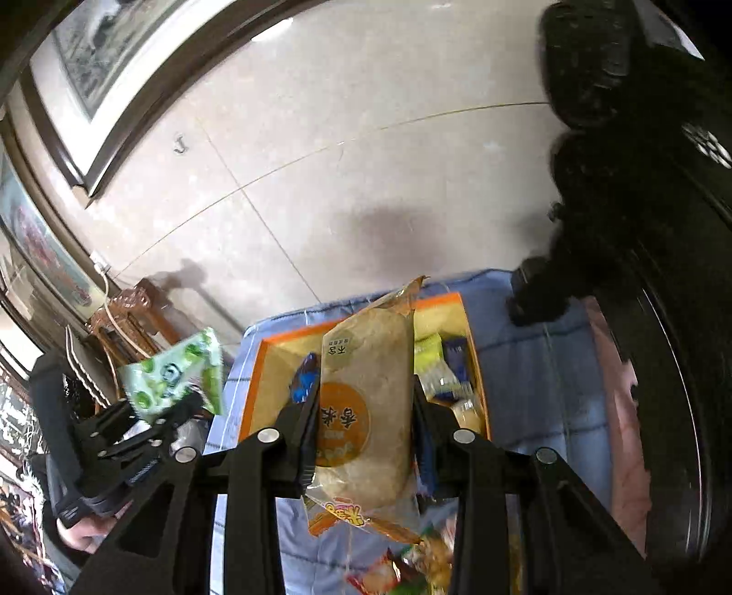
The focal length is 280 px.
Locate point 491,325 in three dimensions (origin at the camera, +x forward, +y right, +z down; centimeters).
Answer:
(43.6, 20.6, 2.4)

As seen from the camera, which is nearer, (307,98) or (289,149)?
(307,98)

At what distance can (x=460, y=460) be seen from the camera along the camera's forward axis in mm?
67

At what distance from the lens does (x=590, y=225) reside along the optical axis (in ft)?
0.86

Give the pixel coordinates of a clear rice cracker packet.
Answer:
(366, 403)

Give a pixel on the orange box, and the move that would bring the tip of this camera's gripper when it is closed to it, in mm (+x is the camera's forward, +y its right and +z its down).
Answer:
[266, 366], offset (312, -169, 55)

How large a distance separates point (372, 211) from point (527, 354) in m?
0.33

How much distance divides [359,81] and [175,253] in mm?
521

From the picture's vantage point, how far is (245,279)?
22.13 inches

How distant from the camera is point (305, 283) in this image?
1.802ft

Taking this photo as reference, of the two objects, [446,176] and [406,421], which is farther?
[446,176]

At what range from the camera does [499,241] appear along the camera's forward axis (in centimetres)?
41.3

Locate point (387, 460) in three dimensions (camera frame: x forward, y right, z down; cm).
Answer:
(8.2, 0.6, 4.8)

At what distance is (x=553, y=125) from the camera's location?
245 mm

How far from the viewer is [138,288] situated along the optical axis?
1.386 ft

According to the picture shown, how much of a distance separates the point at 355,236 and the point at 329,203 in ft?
0.24

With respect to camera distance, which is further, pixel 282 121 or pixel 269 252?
pixel 269 252

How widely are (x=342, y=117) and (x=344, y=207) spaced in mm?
141

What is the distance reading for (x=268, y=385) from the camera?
0.43m
